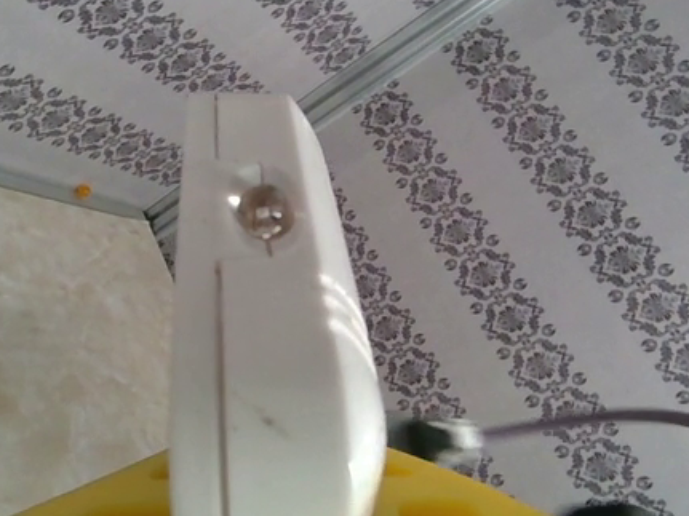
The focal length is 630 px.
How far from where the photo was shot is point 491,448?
742 millimetres

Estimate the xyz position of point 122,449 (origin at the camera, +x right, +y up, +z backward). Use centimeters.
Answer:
(-20.2, -17.5, -55.6)

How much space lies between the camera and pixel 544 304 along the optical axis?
738mm

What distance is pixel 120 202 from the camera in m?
0.815

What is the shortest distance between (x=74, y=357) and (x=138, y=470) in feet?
1.760

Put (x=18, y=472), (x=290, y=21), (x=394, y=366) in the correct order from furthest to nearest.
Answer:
(x=394, y=366), (x=290, y=21), (x=18, y=472)

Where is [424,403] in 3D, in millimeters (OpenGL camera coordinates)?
(94, -174, -770)

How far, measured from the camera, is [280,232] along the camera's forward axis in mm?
67

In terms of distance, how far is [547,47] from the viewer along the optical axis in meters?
0.762

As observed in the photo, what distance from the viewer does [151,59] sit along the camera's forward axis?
0.614 meters

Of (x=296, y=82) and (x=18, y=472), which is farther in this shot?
(x=296, y=82)

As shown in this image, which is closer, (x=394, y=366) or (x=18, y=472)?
(x=18, y=472)

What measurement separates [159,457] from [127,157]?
2.376 feet

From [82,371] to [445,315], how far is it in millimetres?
420

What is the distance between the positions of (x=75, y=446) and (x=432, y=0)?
0.636m

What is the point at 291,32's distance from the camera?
0.694m

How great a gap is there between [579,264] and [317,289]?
0.718 metres

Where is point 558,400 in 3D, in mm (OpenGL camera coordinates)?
(234, -157, -725)

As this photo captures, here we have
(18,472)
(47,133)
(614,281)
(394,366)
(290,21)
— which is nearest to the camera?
(18,472)

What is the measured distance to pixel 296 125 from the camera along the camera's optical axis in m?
0.078

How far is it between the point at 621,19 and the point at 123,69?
55.5cm

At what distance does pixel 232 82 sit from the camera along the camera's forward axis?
0.720 m

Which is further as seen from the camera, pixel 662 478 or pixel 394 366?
pixel 394 366
